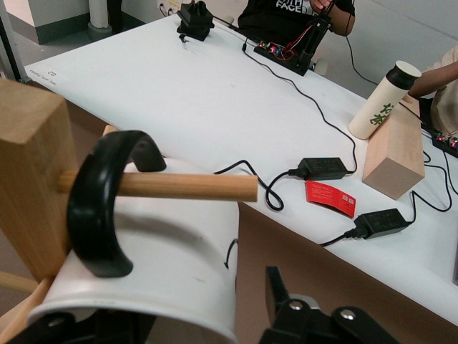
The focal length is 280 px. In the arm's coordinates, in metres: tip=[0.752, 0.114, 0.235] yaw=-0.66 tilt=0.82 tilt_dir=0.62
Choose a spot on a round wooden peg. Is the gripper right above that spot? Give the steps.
Round wooden peg: pixel (186, 186)
Spot straight below the gripper: (213, 280)
Error right in the picture ≈ -0.029 m
Error up in the picture ≈ 0.004 m
Picture right, in the arm's axes = (cos(yaw), sin(yaw)) = (cos(-0.66), sin(-0.66)) = (0.790, -0.613)
Picture up, in the arm's axes = (-sin(yaw), cos(yaw)) = (0.613, 0.790)
Move = error right × picture right + error up × picture up = -0.029 × (0.790, -0.613) + 0.004 × (0.613, 0.790) = (-0.020, 0.021) m
Target = tip + move = (0.752, 0.114) + (-0.020, 0.021) = (0.732, 0.135) m
Distance to move = √((-0.020)² + 0.021²) = 0.029 m
Lined up (within 0.02 m)? 0.029 ≥ 0.02, so no
